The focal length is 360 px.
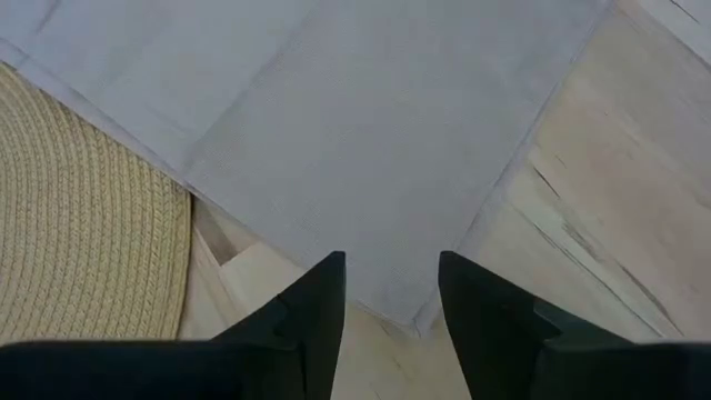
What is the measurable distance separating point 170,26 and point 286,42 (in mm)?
63

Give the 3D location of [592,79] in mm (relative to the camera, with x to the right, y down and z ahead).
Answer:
(102, -54, 155)

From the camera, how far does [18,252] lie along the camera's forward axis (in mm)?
161

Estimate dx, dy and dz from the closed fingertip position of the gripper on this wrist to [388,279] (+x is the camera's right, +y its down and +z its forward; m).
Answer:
(0.002, 0.012, 0.036)

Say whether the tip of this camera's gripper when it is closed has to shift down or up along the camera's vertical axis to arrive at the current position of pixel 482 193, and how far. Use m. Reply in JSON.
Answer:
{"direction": "up", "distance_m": 0.022}

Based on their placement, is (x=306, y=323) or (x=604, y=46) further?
(x=604, y=46)

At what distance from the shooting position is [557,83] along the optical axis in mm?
156

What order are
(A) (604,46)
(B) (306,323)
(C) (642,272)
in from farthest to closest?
(A) (604,46)
(C) (642,272)
(B) (306,323)

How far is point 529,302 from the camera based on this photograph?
7.1 centimetres

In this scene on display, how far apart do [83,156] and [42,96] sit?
4.3cm

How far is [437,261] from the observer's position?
145 millimetres

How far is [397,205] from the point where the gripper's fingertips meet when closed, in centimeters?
4.6

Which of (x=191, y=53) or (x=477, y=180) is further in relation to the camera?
(x=191, y=53)

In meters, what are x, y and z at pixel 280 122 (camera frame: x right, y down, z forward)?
(-0.035, -0.037, 0.164)

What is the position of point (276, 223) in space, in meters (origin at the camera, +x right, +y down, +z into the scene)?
(-0.035, 0.009, 0.154)

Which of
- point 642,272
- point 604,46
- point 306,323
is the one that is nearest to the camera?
point 306,323

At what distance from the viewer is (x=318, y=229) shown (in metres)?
0.15

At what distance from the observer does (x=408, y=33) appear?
6.62 inches

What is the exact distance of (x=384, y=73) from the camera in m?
0.17

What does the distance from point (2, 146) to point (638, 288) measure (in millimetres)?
289

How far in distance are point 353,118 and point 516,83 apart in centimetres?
7.3

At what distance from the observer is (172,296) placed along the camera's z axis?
0.492 ft

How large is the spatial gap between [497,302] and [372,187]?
9.0 centimetres

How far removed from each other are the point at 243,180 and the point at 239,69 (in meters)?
0.06

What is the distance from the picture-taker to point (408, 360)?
0.14 metres

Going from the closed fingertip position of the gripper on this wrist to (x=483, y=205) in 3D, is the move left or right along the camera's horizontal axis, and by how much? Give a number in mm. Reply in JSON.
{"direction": "right", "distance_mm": 41}

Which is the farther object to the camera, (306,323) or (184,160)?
(184,160)
